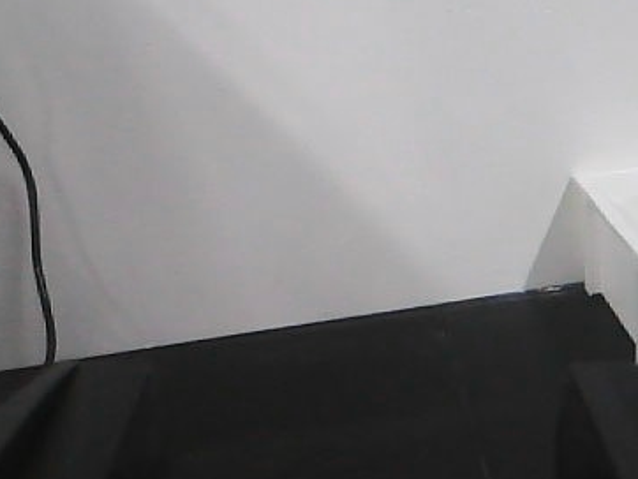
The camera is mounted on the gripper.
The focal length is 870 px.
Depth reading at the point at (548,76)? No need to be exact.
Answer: around 75 cm
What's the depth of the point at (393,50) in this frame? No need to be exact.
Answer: around 73 cm
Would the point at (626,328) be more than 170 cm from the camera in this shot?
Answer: no
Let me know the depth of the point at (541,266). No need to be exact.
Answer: around 82 cm
